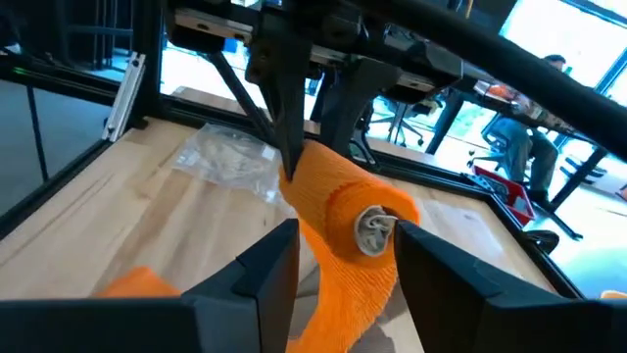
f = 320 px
<question>Distance of the pale core at pixel <373, 227> relative to the roll at pixel <349, 200>?</question>
<answer>1.3 cm</answer>
<question>Tell me if the pale core at pixel <373, 227> is beyond 30 cm from the camera. (yes/no)</question>
<answer>No</answer>
<question>By what amount is the spot at <347, 98> deeper than the roll at pixel <349, 200>?</question>
<answer>6.3 cm</answer>
<question>Which one is more in the foreground, the spot at <122, 35> or the spot at <177, 283>?</question>
<answer>The spot at <177, 283></answer>
<question>Distance from the spot at <347, 98> to the spot at <50, 194>?</question>
<answer>36.8 cm</answer>
<question>Checking: how far is the spot at <50, 194> from my camera right now?</question>
<answer>35.2 cm</answer>
<question>I want to know how far the spot at <208, 108> is from the camera.</question>
<answer>61.6 cm</answer>
